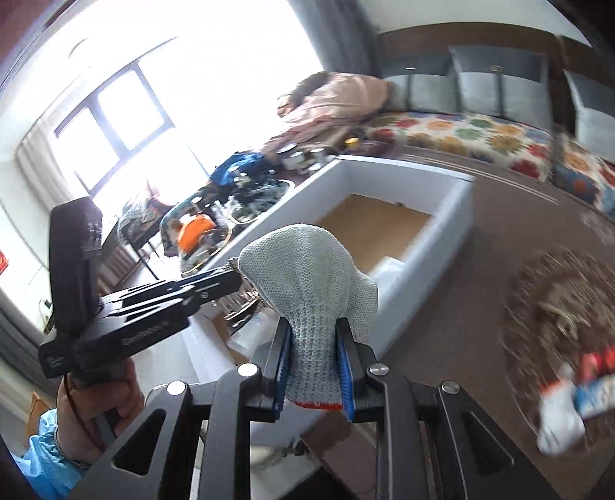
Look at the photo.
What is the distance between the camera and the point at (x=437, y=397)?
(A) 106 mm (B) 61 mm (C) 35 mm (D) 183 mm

(B)

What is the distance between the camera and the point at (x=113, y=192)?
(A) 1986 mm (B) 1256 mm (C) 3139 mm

(A)

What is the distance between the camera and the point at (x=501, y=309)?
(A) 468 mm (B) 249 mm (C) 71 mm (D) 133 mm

(B)

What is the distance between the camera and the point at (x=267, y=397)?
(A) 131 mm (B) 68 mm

(B)

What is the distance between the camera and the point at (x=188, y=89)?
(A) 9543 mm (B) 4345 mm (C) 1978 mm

(C)

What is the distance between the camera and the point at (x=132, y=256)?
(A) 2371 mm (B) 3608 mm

(A)

